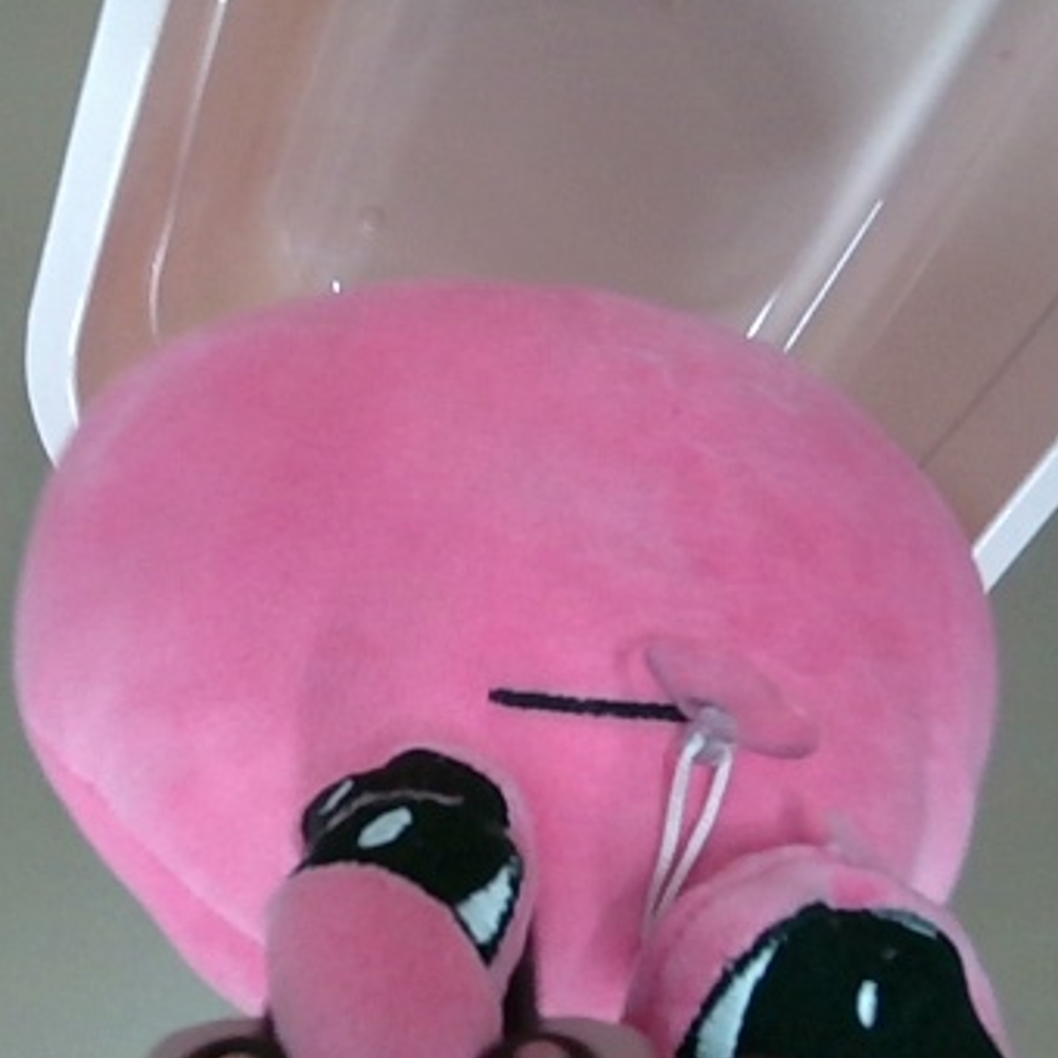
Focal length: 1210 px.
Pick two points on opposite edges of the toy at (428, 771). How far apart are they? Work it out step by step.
True size: about 15.7 cm
Endpoints: (80, 824), (994, 687)
Size in pixels = sqrt((994 - 80)^2 + (824 - 687)^2) = 924 px
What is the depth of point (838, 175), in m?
0.386
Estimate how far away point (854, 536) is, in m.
0.209
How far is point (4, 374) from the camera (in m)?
0.440
